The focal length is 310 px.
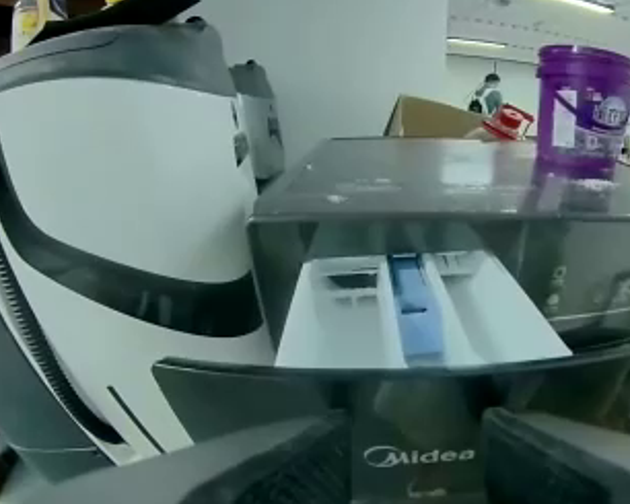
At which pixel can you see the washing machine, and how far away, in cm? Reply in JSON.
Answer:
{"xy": [593, 190], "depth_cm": 23.8}

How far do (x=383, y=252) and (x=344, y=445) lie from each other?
0.152m

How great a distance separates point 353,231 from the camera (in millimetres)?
225

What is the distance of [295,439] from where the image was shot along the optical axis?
3.21 inches

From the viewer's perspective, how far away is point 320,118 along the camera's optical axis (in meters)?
1.532

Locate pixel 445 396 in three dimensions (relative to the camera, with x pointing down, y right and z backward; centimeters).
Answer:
(4.9, 4.1, -9.1)

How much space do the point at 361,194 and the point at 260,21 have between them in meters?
1.542

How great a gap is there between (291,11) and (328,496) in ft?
5.756

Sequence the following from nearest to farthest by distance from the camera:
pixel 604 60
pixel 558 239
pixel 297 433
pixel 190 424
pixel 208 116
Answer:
pixel 297 433
pixel 190 424
pixel 558 239
pixel 604 60
pixel 208 116

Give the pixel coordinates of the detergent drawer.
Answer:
(418, 313)

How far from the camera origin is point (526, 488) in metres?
0.058

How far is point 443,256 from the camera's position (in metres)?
0.215

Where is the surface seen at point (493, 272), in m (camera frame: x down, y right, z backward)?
(0.015, 0.127, -0.199)

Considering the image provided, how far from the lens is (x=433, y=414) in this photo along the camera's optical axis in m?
0.094

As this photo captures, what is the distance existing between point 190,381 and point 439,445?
9.5 centimetres

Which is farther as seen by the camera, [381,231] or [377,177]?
[377,177]

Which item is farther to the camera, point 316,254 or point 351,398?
point 316,254

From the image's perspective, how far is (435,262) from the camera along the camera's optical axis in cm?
21.3

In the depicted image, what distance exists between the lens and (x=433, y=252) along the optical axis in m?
0.217
